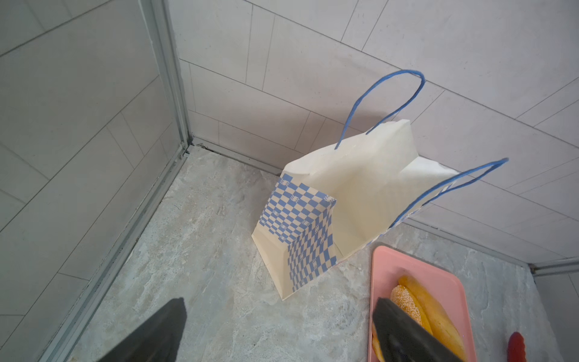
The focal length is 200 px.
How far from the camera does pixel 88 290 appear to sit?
1.261 feet

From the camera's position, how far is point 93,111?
0.28 metres

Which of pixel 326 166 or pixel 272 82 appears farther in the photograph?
pixel 272 82

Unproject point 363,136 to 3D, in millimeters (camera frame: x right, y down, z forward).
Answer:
(141, -85, 346)

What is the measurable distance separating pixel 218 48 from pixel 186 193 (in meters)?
0.31

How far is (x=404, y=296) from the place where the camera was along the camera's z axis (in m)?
0.47

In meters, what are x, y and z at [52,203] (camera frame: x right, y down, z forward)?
(-0.318, 0.017, 0.280)

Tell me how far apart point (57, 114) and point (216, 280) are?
0.35m

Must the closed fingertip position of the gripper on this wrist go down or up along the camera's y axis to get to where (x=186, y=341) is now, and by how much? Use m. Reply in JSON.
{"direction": "down", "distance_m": 0.207}

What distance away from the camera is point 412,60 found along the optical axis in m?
0.36

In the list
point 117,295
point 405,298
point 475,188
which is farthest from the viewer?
point 475,188

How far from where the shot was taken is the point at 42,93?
0.22 m

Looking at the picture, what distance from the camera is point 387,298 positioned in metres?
0.09

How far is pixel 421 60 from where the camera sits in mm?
358

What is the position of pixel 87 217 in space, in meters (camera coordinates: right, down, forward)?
(-0.327, 0.043, 0.340)

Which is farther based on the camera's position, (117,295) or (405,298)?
(405,298)

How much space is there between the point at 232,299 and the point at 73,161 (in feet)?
1.12

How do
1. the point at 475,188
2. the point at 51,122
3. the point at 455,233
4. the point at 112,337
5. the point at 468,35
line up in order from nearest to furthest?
1. the point at 51,122
2. the point at 468,35
3. the point at 112,337
4. the point at 475,188
5. the point at 455,233

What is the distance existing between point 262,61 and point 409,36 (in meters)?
0.26

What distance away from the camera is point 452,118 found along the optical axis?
41.0 cm

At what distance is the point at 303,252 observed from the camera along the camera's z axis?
342 millimetres

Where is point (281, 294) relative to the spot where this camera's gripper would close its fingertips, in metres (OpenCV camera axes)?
(0.001, 0.161, 0.344)

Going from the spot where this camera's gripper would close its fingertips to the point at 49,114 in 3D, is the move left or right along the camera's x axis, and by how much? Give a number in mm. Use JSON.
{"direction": "left", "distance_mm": 267}

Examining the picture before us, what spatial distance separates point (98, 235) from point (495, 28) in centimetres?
72.5

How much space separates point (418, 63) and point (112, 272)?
2.255ft

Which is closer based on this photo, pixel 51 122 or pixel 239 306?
pixel 51 122

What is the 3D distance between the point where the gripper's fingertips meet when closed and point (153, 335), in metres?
0.05
